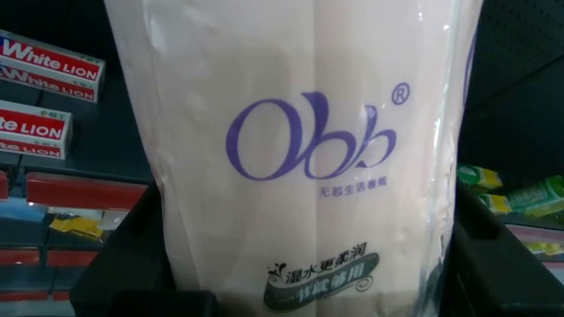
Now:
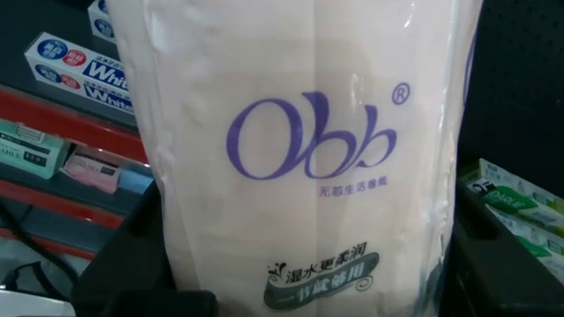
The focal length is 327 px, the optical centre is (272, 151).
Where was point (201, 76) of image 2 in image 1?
moved
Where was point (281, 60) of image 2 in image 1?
moved
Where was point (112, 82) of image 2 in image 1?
out of view
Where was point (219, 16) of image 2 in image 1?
moved
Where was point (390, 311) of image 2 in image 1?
moved
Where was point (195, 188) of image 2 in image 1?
moved
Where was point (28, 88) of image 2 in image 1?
out of view
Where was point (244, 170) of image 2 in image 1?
moved
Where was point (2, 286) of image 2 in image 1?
out of view
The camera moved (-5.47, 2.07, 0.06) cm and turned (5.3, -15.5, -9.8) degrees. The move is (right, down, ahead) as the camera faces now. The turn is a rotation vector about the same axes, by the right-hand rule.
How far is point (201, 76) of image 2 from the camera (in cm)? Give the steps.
In image 1: it moved, so can't triangulate
Depth by eye ~ 6.1 cm
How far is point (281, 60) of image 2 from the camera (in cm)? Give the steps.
In image 1: it moved, so can't triangulate
Depth by eye ~ 5.9 cm
